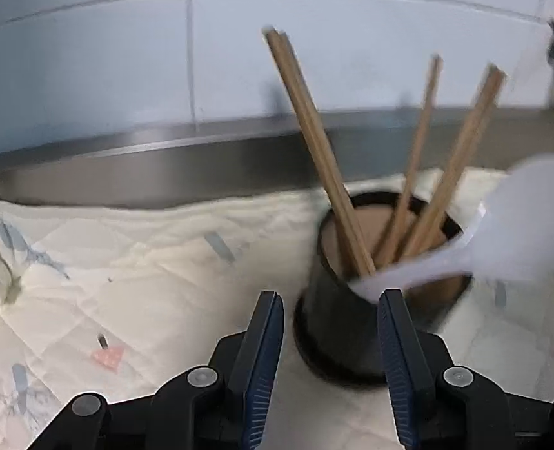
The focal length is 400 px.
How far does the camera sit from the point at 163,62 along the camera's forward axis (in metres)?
0.268

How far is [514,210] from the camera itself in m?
0.206

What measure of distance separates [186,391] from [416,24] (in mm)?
321

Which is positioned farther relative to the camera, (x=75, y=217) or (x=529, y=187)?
(x=75, y=217)

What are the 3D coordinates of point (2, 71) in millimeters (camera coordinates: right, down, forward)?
(-211, -107, 231)

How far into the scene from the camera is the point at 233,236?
1.173 feet

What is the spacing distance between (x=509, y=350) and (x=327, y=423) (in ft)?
0.570

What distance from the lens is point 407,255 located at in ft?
0.869

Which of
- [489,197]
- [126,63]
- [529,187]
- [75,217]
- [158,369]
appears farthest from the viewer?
[75,217]

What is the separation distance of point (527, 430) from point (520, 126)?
1.344 ft

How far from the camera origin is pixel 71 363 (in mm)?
274

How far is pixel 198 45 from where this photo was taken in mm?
265

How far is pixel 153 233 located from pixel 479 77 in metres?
0.344

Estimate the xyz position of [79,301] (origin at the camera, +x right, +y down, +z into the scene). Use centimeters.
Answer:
(-17.3, 6.8, 31.2)

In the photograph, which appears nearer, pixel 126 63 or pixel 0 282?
pixel 126 63

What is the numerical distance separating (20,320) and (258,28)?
31.3 cm

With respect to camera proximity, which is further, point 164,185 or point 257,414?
point 164,185

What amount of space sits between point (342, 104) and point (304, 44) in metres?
0.071

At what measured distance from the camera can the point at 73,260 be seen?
32.1cm

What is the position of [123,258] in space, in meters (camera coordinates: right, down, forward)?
(-0.138, 0.031, 0.337)

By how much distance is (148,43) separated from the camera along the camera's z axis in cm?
25.4

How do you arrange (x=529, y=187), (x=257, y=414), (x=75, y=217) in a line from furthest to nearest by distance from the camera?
1. (x=75, y=217)
2. (x=529, y=187)
3. (x=257, y=414)

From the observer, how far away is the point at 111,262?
33.4 cm
